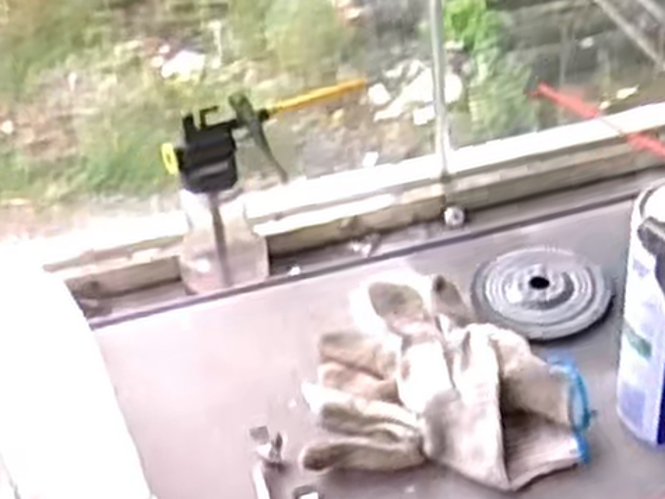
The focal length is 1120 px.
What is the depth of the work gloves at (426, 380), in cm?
70.6
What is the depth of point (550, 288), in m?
0.779
